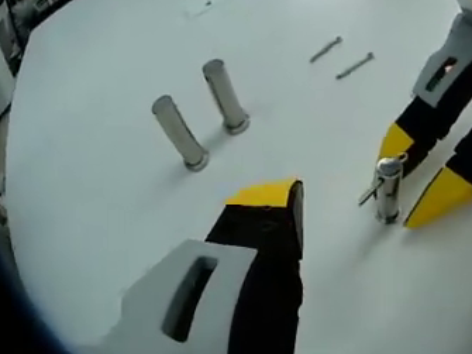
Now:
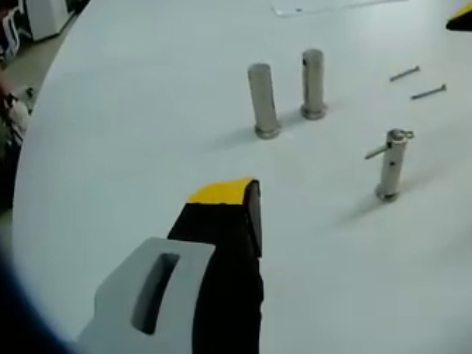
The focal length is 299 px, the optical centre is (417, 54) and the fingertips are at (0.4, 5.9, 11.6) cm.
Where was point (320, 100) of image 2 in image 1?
[238, 110]
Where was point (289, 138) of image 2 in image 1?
[217, 164]
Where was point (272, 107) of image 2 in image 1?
[191, 136]
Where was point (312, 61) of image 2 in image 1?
[214, 74]
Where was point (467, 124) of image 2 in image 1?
[401, 96]
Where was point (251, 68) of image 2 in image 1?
[155, 103]
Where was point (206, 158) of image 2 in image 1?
[150, 209]
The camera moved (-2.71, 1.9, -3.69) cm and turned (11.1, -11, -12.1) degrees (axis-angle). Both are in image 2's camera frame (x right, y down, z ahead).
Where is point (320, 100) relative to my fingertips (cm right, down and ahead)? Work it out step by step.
In image 1: (238, 110)
Lens distortion: large, but it mostly cancels out here
With the camera's turn undone = (238, 110) rotated by (-11.1, 11, 12.1) degrees = (290, 132)
Shift in y = 132 - 100 = 32 px
Pixels from centre = 132 - 54 = 78 px
Depth = (focal length * move down - pixels from centre * move ahead) / shift = (299 * 1.9 - 78 * (-3.69)) / 32 = (568.1 - (-287.82)) / 32 = 855.92 / 32 = 26.7 cm
Right of the camera: about -9.1 cm
Down from the camera: about 4.4 cm
From the fingertips = (right, down, depth) - fingertips = (-9.1, 4.4, 26.7) - (0.4, 5.9, 11.6) = (-9.5, -1.5, 15.1) cm
Between the fingers? no
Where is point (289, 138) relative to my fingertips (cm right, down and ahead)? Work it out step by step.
In image 1: (217, 164)
Lens distortion: large, but it mostly cancels out here
With the camera's turn undone = (217, 164) rotated by (-11.1, 11, 12.1) degrees = (257, 180)
Shift in y = 180 - 138 = 42 px
Pixels from centre = 180 - 54 = 126 px
Depth = (focal length * move down - pixels from centre * move ahead) / shift = (299 * 1.9 - 126 * (-3.69)) / 42 = (568.1 - (-464.94)) / 42 = 1033.04 / 42 = 24.6 cm
Right of the camera: about -11.6 cm
Down from the camera: about 7.6 cm
From the fingertips = (right, down, depth) - fingertips = (-11.6, 7.6, 24.6) - (0.4, 5.9, 11.6) = (-12.0, 1.7, 13.0) cm
Between the fingers? no
